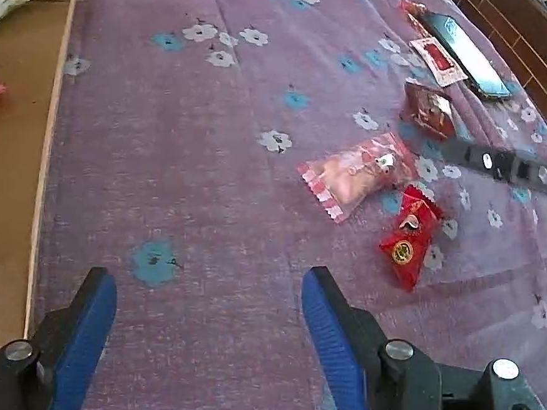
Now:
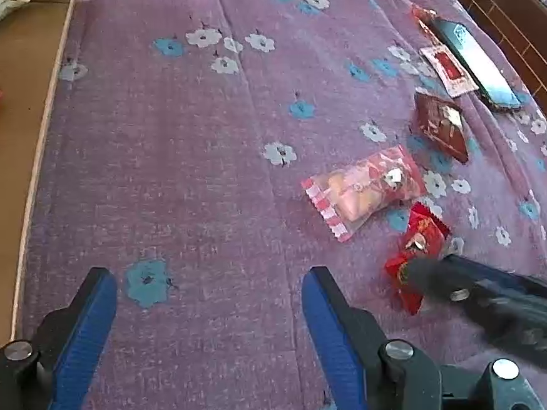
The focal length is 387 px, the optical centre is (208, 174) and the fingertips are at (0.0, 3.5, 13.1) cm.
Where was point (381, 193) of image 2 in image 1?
[375, 176]
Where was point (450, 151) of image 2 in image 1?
[440, 138]
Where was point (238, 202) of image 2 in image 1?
[237, 187]
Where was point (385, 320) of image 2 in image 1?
[381, 298]
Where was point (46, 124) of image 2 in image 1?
[52, 117]
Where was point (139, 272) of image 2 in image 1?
[145, 253]
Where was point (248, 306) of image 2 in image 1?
[250, 284]
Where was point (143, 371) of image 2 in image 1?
[152, 347]
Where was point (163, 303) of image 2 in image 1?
[169, 282]
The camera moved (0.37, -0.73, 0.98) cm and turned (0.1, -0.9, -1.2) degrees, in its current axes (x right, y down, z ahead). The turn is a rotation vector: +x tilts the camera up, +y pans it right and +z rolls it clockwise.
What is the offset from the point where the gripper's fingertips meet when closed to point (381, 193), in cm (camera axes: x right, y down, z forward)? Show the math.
Same point in image 1: (375, 176)
Lens distortion: too large to triangulate
Depth ≈ 21.5 cm
Right of the camera ≈ 10.4 cm
Down from the camera ≈ 1.2 cm
From the fingertips = (right, down, depth) − fingertips = (10.4, 1.2, 21.5) − (0.0, 3.5, 13.1) = (10.4, -2.3, 8.4) cm
Would closing now pinch that exact spot? no
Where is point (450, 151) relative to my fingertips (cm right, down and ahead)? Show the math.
Same point in image 1: (440, 138)
Lens distortion: too large to triangulate
Depth ≈ 26.7 cm
Right of the camera ≈ 19.4 cm
Down from the camera ≈ -1.8 cm
From the fingertips = (right, down, depth) − fingertips = (19.4, -1.8, 26.7) − (0.0, 3.5, 13.1) = (19.4, -5.3, 13.6) cm
Would closing now pinch that exact spot? no
